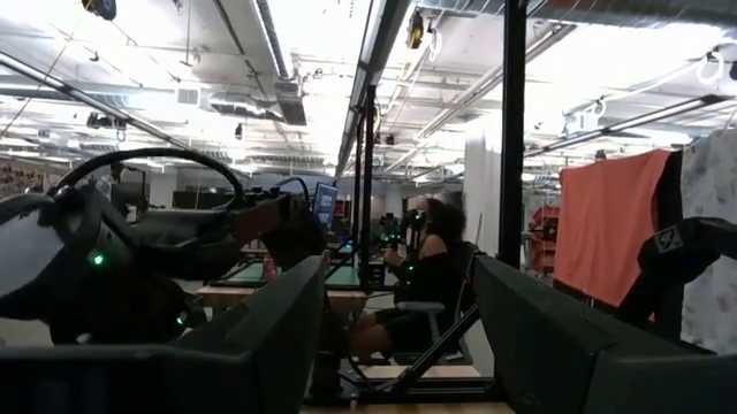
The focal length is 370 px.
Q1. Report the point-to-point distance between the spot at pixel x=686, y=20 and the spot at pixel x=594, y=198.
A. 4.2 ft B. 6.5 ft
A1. A. 4.2 ft

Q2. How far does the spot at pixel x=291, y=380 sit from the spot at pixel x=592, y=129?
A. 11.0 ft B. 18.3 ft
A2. B. 18.3 ft

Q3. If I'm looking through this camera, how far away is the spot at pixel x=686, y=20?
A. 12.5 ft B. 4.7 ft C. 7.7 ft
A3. C. 7.7 ft

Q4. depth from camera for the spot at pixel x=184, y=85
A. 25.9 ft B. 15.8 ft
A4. B. 15.8 ft

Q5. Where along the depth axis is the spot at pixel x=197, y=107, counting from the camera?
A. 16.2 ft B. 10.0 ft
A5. A. 16.2 ft

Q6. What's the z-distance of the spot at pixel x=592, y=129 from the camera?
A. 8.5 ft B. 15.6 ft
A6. B. 15.6 ft

